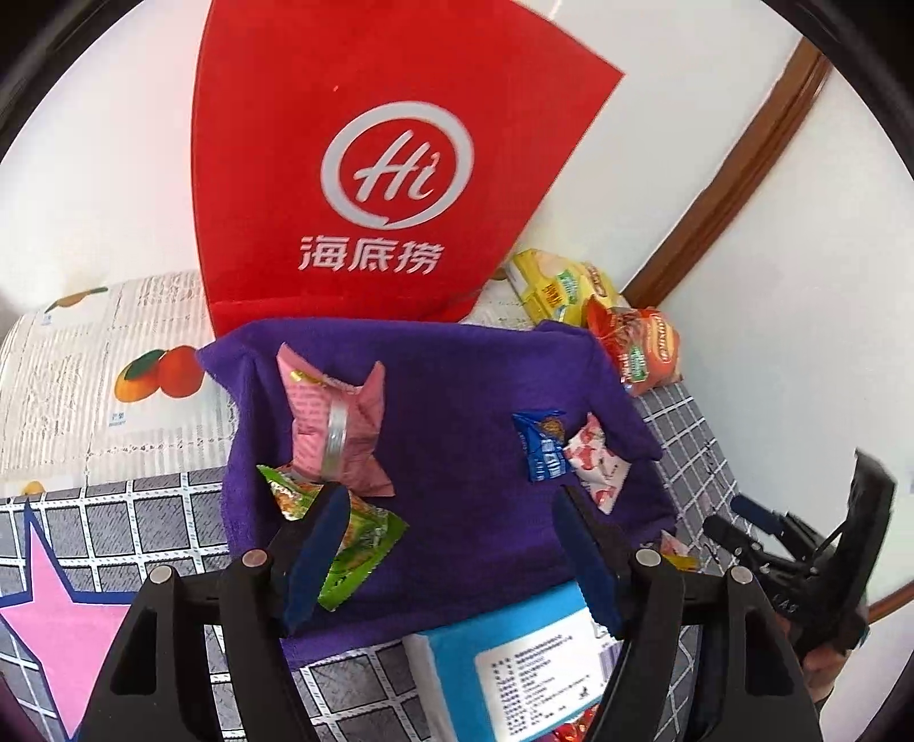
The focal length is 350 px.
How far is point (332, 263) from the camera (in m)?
0.207
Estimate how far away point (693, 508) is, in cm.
32.9
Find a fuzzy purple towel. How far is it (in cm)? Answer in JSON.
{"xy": [457, 457], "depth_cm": 25.6}
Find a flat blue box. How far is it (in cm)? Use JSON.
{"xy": [514, 662], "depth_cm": 13.7}
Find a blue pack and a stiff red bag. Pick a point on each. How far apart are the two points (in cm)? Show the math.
Blue pack: at (543, 446), depth ≈ 27.3 cm
Stiff red bag: at (366, 172), depth ≈ 15.4 cm
Gap across the image ≈ 19.8 cm
Depth gap = 27.3 - 15.4 = 11.9 cm
Distance = sqrt(gap across the image^2 + depth gap^2) = sqrt(19.8^2 + 11.9^2) = 23.1 cm
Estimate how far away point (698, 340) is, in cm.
55.0
